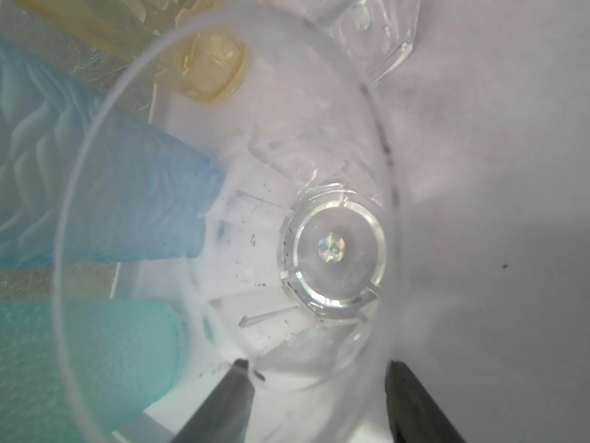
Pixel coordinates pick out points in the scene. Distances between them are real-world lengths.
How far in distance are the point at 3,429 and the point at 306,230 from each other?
0.403ft

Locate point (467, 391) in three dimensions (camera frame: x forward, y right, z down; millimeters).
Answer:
(100, 65, 60)

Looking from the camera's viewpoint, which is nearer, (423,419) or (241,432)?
(423,419)

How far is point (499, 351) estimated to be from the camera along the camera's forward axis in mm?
96

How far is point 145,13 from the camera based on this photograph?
0.125m

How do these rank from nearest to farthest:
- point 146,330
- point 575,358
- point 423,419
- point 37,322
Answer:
point 423,419, point 575,358, point 37,322, point 146,330

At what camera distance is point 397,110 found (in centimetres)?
12.4

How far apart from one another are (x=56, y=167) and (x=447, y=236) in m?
0.142

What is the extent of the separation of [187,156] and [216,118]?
0.135 feet

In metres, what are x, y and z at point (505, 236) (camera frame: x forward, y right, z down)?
(0.098, 0.080, 0.005)

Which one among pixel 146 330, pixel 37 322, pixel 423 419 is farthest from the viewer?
pixel 146 330

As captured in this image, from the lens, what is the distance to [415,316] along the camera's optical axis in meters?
0.111

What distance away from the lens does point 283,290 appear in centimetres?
14.3

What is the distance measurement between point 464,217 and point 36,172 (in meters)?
0.149

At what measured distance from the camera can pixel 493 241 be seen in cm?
10.0

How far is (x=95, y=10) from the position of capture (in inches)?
4.61

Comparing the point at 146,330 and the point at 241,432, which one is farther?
the point at 146,330

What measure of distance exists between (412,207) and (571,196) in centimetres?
5.3

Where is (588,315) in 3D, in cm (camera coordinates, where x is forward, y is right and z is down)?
(8.5, 9.8, 2.9)

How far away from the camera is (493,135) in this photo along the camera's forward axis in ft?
0.338

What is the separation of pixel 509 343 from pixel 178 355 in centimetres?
16.4

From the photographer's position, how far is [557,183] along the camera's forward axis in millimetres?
92

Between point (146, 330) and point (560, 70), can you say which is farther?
point (146, 330)
